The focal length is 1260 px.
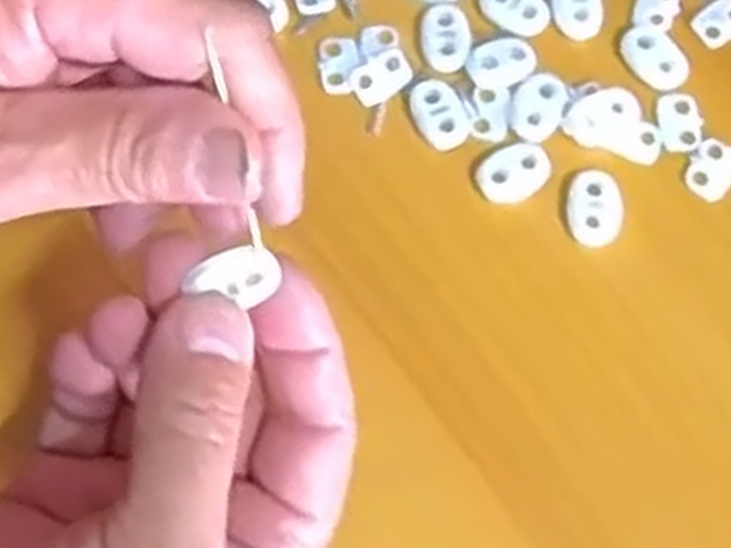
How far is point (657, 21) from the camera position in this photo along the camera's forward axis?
396mm

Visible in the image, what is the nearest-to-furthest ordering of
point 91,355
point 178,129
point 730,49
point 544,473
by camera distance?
point 178,129
point 91,355
point 544,473
point 730,49

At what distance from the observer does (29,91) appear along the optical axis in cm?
25.3

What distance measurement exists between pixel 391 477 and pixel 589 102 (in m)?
0.13

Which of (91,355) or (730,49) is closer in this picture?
(91,355)

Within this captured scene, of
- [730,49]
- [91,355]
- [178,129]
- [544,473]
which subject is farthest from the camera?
[730,49]

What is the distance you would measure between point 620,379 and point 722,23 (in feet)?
0.40

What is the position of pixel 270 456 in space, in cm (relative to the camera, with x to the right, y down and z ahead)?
(-2.3, 4.4, 30.7)

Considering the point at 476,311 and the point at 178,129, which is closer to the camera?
the point at 178,129

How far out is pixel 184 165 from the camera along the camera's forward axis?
0.844ft

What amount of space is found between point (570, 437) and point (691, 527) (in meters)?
0.04

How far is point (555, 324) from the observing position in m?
0.37

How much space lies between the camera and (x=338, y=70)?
0.39m

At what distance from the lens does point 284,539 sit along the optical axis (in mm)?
300

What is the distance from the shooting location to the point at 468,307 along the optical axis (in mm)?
376

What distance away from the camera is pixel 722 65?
39.7 centimetres

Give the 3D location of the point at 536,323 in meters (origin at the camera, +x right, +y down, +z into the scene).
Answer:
(0.050, 0.014, 0.373)

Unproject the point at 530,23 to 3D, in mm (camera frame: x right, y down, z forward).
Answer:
(52, -79, 393)

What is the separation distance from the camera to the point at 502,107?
38.4cm

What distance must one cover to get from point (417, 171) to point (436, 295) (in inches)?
1.51

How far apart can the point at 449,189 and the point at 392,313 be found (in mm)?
41

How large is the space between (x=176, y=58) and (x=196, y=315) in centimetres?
6.0

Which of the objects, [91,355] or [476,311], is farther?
[476,311]
